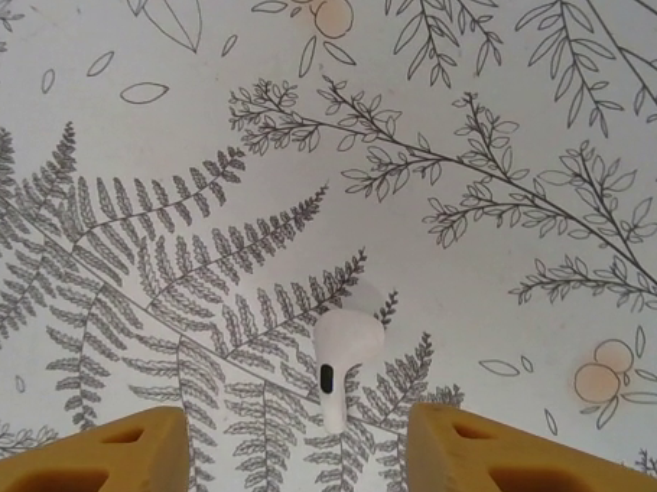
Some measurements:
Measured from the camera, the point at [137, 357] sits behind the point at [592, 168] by 2.1 cm.
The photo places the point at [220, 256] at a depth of 14.3 cm.
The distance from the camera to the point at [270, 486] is 15.3 cm.
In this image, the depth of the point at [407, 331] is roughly 14.1 cm.
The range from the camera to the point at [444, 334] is 14.0 cm.
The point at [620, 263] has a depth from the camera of 13.3 cm.
